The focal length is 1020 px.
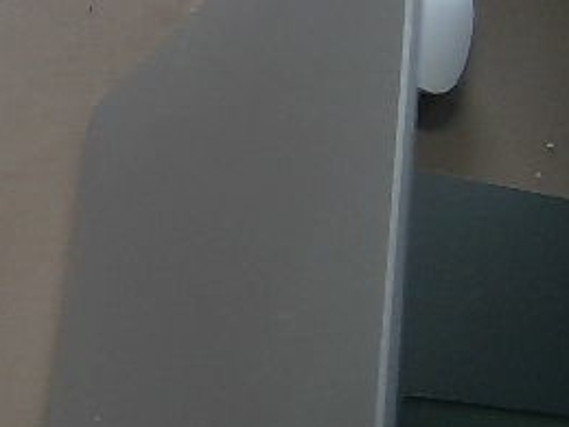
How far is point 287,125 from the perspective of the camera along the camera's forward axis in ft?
0.629

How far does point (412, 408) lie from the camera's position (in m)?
0.361

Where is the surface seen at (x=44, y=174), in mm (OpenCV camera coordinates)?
(-81, -13, 339)

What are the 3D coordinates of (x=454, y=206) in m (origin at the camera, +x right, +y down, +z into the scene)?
(0.062, -0.003, 0.386)

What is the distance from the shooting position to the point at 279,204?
0.190 metres

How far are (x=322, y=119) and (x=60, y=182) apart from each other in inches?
7.14

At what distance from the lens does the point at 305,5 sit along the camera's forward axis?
0.194 metres

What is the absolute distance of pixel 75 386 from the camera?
29.5 cm

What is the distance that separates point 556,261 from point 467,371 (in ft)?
0.200

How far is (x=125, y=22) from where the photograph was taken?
0.359 meters

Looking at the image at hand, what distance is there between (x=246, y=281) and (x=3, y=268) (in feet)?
0.514

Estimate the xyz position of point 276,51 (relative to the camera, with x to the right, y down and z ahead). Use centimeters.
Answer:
(-0.2, -3.2, 20.4)

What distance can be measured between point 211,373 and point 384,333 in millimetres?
62

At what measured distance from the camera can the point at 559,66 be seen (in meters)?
0.434

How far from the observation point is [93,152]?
0.329 m

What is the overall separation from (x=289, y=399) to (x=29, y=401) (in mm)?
178

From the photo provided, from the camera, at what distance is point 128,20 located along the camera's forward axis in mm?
359

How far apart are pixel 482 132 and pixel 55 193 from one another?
17.4 centimetres
